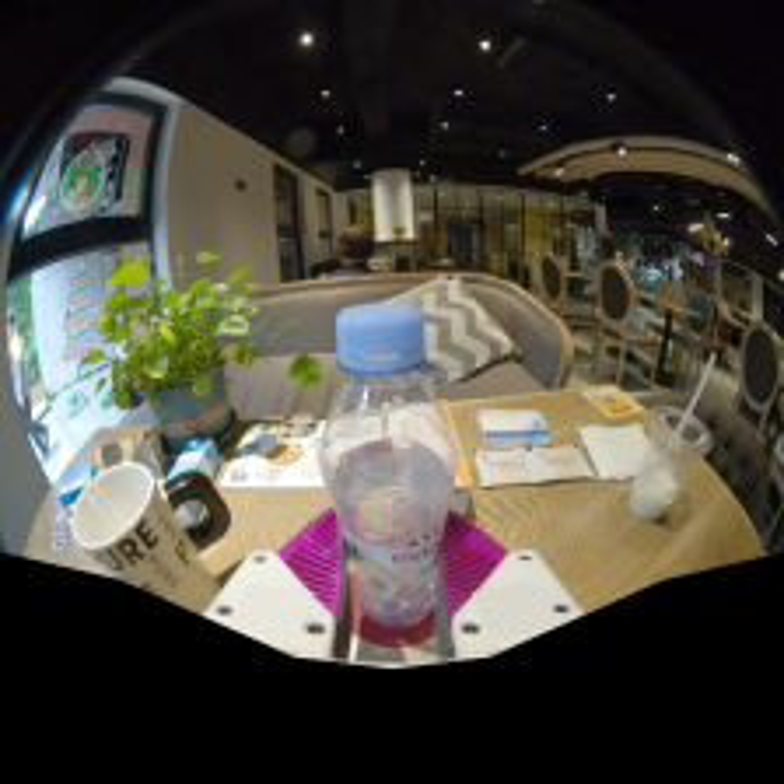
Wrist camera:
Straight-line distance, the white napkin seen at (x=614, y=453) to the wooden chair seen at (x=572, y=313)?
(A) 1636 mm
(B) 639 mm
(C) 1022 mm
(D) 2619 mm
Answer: (D)
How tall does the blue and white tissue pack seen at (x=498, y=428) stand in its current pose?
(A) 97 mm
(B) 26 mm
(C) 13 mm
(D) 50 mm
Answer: (B)
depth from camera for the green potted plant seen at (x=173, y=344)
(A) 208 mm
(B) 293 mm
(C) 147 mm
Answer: (B)
